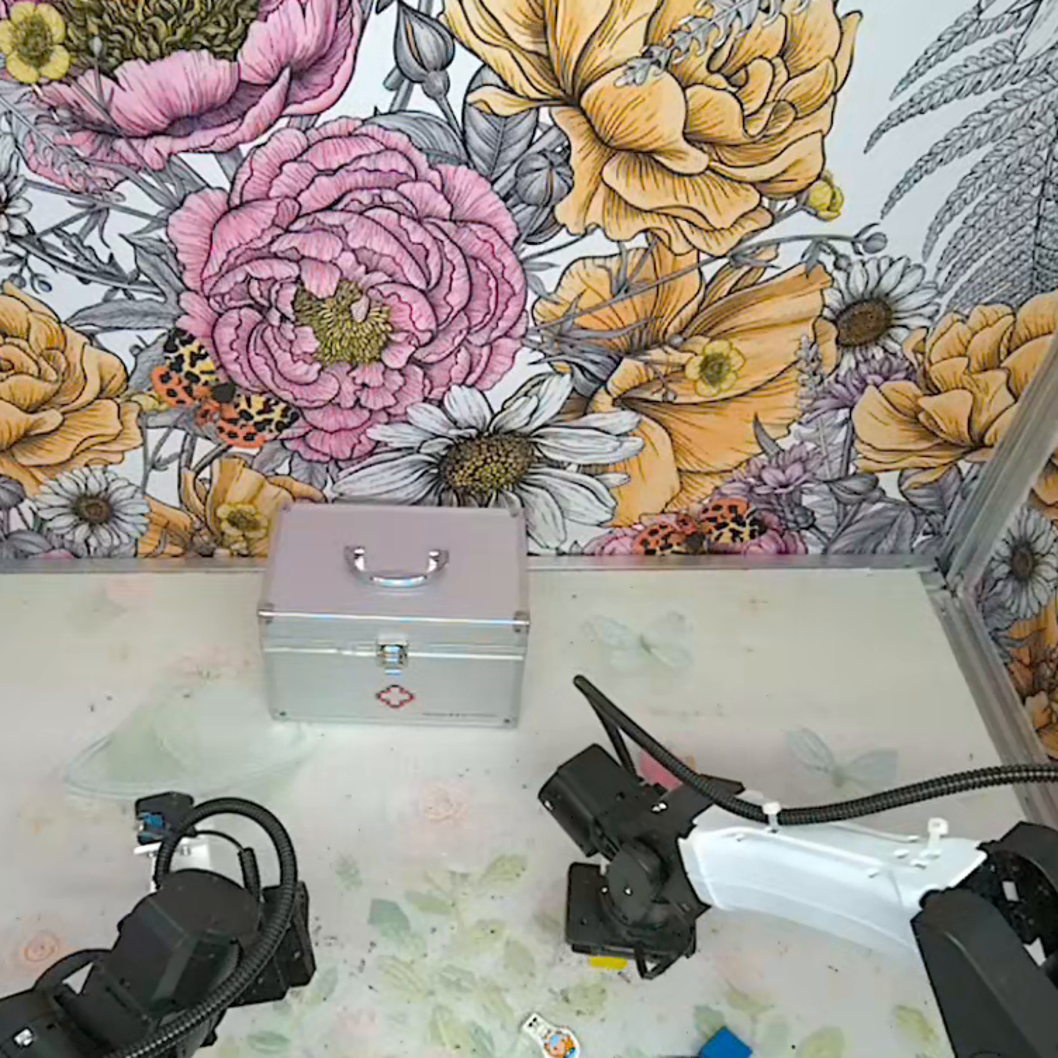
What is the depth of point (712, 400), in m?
1.101
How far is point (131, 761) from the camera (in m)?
1.072
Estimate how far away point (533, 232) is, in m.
0.974
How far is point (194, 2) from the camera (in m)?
0.835
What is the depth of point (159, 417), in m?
1.122
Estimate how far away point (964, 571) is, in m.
1.268
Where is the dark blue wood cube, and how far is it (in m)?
(722, 1054), 0.856 m
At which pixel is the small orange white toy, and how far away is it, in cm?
(559, 1046), 86.9 cm
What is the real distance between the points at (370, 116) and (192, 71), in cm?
14.9
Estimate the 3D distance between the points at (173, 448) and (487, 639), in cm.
41.9
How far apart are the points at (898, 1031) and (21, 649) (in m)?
0.933
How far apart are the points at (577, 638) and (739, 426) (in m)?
0.280
